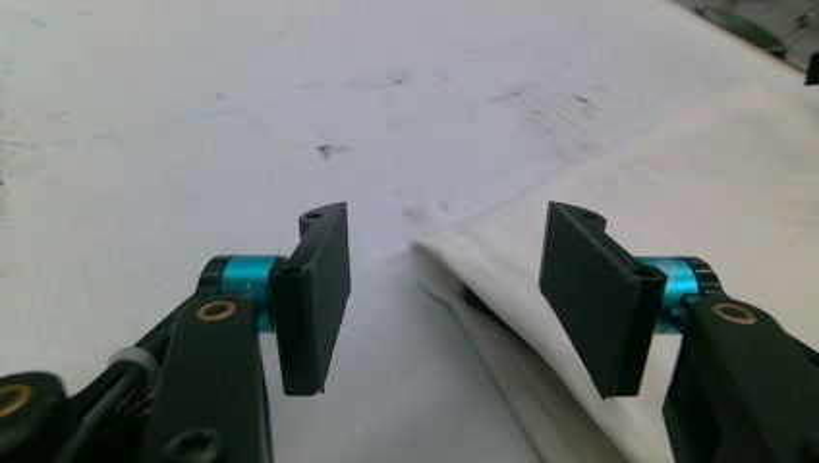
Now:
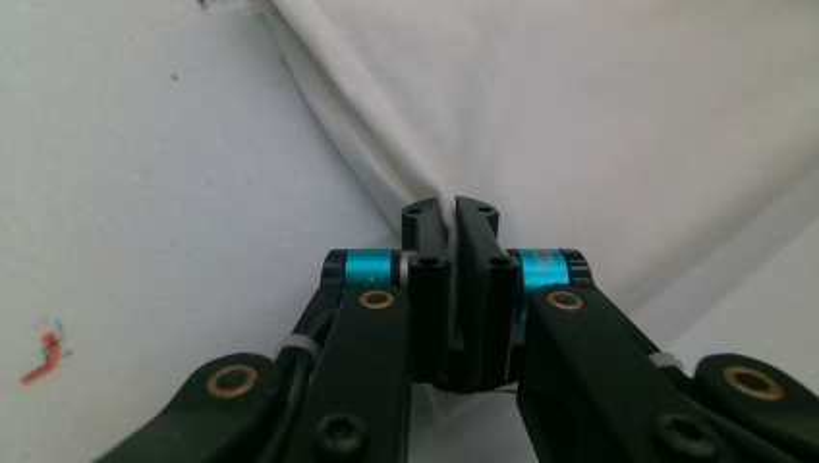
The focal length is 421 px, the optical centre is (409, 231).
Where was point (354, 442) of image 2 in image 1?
on the gripper
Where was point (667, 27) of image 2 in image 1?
[679, 195]
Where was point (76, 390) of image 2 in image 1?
out of view
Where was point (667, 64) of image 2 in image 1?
[686, 227]
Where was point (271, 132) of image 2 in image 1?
[410, 282]
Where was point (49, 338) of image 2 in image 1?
out of view
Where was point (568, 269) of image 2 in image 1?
on the gripper
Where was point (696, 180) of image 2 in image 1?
hidden
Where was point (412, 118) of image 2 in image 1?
[519, 272]
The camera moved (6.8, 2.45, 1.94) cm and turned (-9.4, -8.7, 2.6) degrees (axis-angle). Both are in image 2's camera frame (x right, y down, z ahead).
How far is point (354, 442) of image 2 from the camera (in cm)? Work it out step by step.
Same point in image 1: it moves with the camera, so can't triangulate
Depth by eye ≈ 4.6 cm
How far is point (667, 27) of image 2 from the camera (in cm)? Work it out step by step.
Same point in image 1: (679, 195)
Lens distortion: small
Without the rotation = (679, 195) rotated by (9.4, 8.7, -2.6) degrees = (787, 99)
Parallax in x = 787 - 667 = 120 px
Pixels from centre = 787 - 409 = 378 px
Depth = (focal length × move right - pixels from centre × move ahead) / parallax = (421 × 6.8 - 378 × 1.94) / 120 = (2862.8 - 733.32) / 120 = 2129.48 / 120 = 17.7 cm
